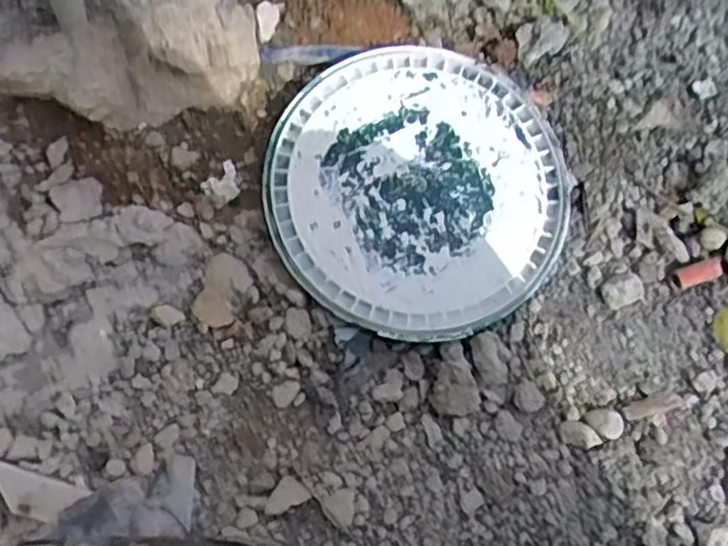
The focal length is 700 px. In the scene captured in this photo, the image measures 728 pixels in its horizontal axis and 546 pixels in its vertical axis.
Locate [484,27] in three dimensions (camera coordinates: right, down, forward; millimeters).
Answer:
(133, -271, 767)

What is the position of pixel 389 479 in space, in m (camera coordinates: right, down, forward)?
(0.023, 0.188, 0.632)

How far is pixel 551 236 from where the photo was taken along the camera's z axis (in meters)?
0.70

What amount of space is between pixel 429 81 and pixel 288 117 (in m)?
0.15

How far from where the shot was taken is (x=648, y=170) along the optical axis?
74.0cm

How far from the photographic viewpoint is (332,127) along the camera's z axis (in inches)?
27.60

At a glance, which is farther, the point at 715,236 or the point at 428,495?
the point at 715,236

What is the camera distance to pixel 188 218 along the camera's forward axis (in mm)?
696

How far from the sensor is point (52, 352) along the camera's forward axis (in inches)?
26.16

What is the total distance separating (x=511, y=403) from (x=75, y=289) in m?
0.44

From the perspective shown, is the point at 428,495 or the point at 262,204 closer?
the point at 428,495

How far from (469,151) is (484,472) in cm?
31.4

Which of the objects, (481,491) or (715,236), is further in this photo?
(715,236)

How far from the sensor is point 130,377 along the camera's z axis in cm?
65.6

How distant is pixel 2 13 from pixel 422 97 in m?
0.40

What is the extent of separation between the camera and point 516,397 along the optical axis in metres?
0.67

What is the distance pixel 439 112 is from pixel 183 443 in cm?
41.1

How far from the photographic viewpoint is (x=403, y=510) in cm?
62.2

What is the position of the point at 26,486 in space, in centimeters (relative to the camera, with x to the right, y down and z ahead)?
(-29.8, 18.8, 61.4)

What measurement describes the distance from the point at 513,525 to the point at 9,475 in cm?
45.1

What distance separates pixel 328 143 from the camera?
696 millimetres
